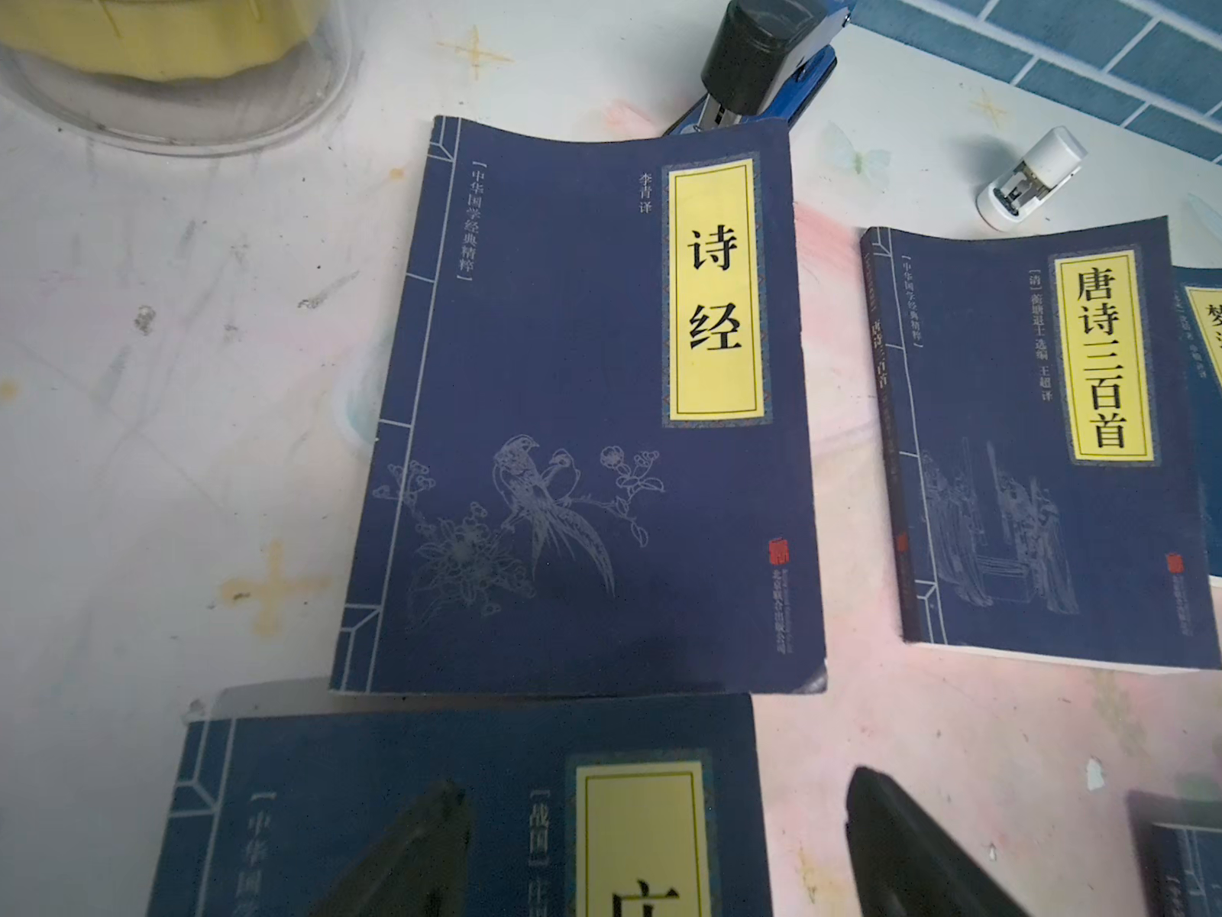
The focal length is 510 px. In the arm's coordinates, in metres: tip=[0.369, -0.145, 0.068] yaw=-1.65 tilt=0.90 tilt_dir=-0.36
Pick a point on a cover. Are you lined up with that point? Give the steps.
Cover: pixel (585, 549)
Where the gripper would land if lowered vertically: (619, 766)
Offset right in the image ≈ -0.008 m
Offset up in the image ≈ 0.053 m
Image right, in the arm's axes = (cos(yaw), sin(yaw)) = (cos(-1.65), sin(-1.65)) = (-0.079, -0.997)
Image up, in the arm's axes = (-sin(yaw), cos(yaw)) = (0.997, -0.079)
Move = offset right · image right + offset up · image up = -0.008 · (-0.079, -0.997) + 0.053 · (0.997, -0.079) = (0.053, 0.004) m
Target = tip + move = (0.369, -0.145) + (0.053, 0.004) = (0.422, -0.141) m
Distance to move = √(0.053² + 0.004²) = 0.053 m
Lined up (within 0.02 m)? 0.053 ≥ 0.02, so no
